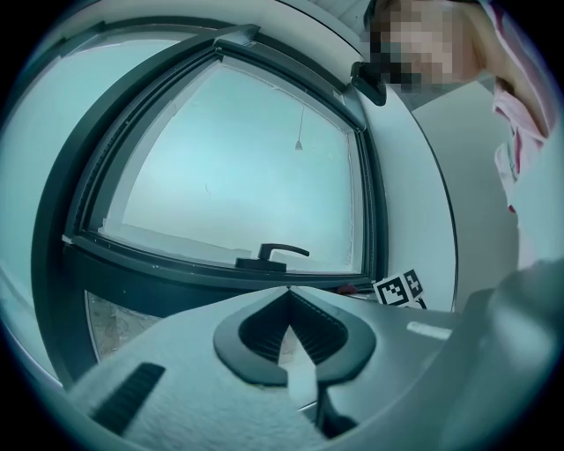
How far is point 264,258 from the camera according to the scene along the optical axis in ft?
0.952

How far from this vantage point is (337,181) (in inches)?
20.24

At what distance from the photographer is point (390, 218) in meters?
0.470

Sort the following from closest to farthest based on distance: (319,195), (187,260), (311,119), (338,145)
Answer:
1. (187,260)
2. (319,195)
3. (311,119)
4. (338,145)

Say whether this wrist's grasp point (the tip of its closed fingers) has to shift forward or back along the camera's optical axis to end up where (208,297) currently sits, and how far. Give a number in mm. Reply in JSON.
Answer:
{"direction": "forward", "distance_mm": 83}

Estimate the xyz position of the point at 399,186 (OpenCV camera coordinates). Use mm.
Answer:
(493, -163, 460)

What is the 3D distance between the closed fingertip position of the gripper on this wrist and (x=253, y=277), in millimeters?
159

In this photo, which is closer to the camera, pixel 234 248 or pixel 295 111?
pixel 234 248

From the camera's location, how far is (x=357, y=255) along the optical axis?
0.481m

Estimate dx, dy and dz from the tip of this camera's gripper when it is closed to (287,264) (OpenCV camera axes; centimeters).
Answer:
(-0.1, 5.7, 24.0)

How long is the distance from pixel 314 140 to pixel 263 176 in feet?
1.000

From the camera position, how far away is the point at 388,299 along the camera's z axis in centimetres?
19.8

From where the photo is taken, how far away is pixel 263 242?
326 mm

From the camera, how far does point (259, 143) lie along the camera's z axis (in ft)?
1.188

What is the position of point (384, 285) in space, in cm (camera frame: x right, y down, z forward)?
(19.5, 12.2, 21.3)

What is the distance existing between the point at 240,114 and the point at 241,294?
0.497 m

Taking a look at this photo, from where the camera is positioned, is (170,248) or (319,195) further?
(319,195)

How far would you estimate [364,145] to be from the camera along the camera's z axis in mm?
558

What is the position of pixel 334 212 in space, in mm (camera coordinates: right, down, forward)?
(182, -42, 475)

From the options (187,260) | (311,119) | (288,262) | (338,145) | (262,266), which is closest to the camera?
(187,260)

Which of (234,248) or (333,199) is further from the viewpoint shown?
(333,199)

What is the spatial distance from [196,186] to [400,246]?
27.11 inches

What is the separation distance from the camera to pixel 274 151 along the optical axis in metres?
0.384

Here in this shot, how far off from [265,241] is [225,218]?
4.42 inches

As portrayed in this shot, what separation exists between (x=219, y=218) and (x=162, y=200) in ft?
0.450

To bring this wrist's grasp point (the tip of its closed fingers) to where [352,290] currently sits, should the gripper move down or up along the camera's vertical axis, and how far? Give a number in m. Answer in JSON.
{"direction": "down", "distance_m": 0.125}

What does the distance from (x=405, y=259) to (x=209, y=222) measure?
0.649m
